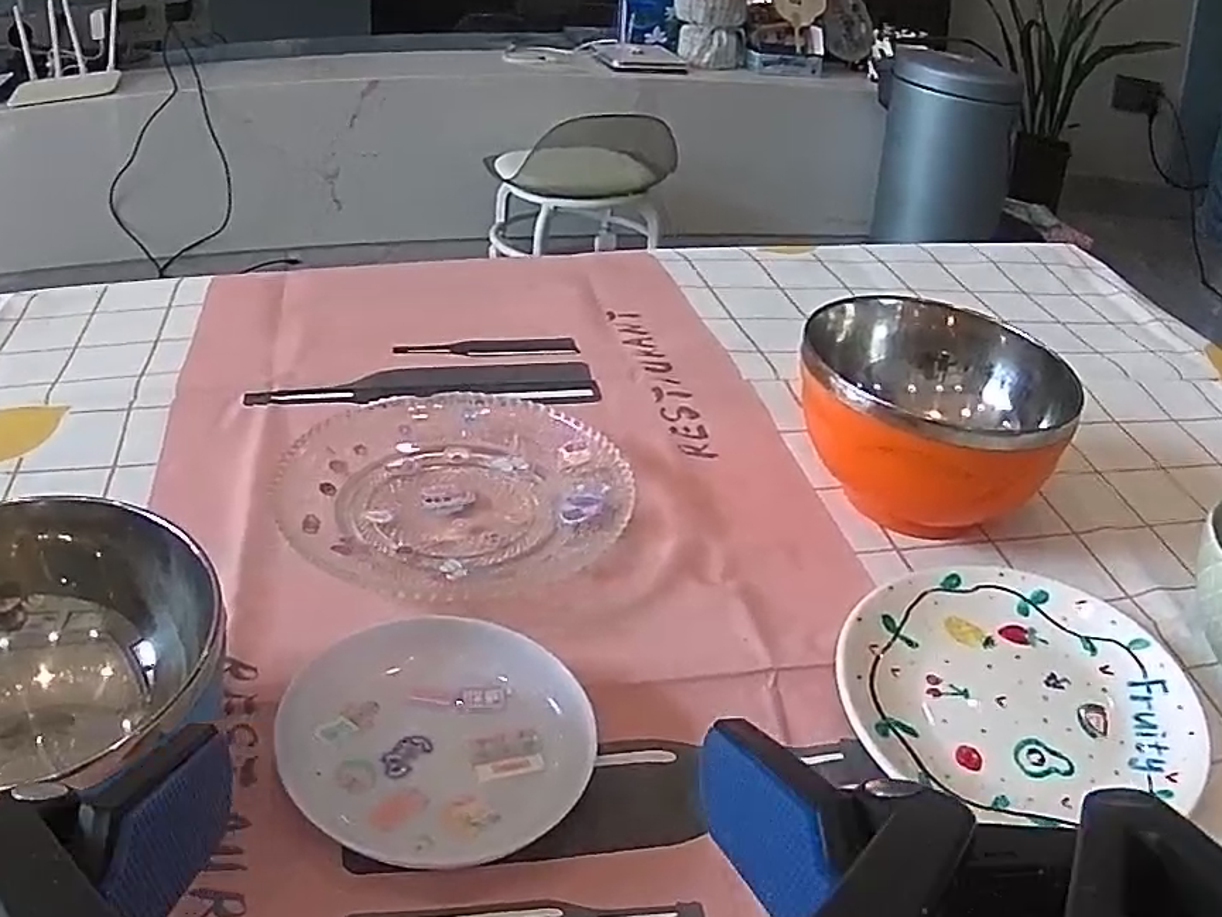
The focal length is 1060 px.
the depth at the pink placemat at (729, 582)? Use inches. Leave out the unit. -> 16
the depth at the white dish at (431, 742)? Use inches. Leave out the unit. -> 13
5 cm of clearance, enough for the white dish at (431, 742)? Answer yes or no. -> no
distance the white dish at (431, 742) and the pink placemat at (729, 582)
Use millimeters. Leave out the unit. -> 142
